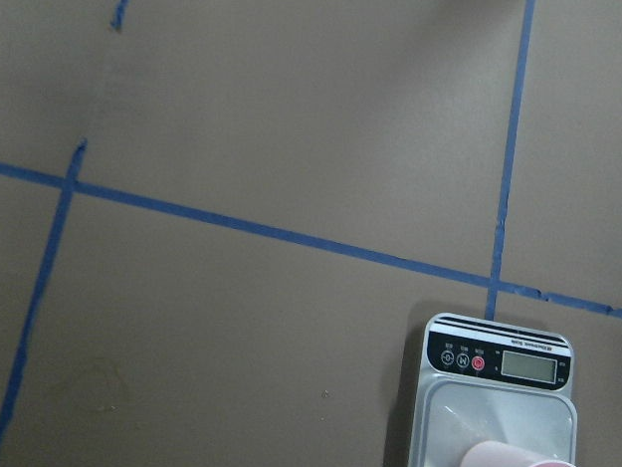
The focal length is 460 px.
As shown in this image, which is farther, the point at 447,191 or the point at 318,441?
the point at 447,191

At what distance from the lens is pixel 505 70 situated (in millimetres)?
481

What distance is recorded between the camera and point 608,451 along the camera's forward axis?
446 millimetres

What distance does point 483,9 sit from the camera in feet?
1.593

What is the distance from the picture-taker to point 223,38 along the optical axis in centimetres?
44.2

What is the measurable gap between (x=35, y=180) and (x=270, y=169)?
0.204m

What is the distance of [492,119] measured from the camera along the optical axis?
47.2cm

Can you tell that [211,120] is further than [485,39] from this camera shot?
No

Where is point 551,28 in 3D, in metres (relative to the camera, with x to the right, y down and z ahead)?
(0.259, -0.220, 0.496)

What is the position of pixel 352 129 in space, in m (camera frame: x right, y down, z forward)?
(0.041, -0.100, 0.449)

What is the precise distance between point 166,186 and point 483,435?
35.2 centimetres

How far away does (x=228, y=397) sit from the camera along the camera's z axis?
40.1cm

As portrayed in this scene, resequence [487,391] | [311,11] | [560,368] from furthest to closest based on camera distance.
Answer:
[311,11]
[560,368]
[487,391]

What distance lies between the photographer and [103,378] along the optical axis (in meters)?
0.388

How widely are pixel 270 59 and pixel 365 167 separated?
139mm

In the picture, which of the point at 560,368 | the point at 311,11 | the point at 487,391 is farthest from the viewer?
the point at 311,11

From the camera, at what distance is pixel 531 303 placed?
45.3 cm

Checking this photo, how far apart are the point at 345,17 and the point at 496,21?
16.2 centimetres

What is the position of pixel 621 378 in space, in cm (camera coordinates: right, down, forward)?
(30.9, 14.5, 45.8)

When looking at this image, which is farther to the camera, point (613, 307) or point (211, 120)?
point (613, 307)

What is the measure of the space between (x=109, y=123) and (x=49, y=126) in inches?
2.02

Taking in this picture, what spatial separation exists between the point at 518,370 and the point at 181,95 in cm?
39.9

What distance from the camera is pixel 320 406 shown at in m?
0.411
